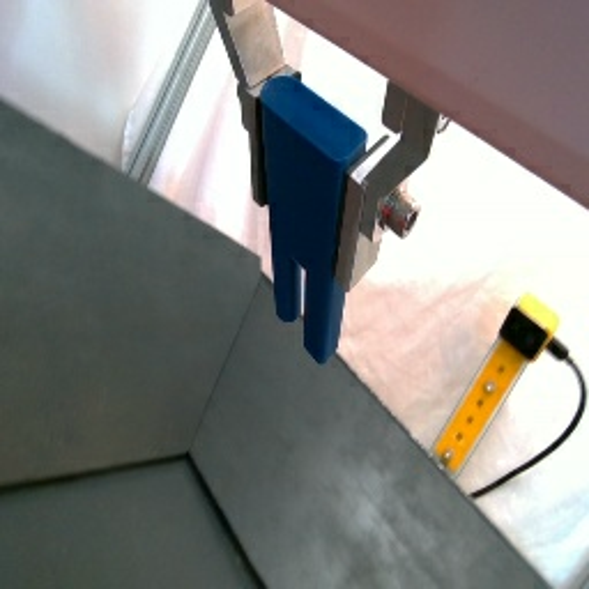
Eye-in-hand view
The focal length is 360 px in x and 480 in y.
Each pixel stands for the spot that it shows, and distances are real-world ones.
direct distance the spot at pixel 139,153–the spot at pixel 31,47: 23.6 centimeters
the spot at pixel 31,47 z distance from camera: 67.6 centimeters
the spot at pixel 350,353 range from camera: 54.4 centimeters
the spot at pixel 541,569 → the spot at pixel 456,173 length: 38.0 centimeters
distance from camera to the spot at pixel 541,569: 41.0 centimeters
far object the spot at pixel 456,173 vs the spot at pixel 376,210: The spot at pixel 456,173
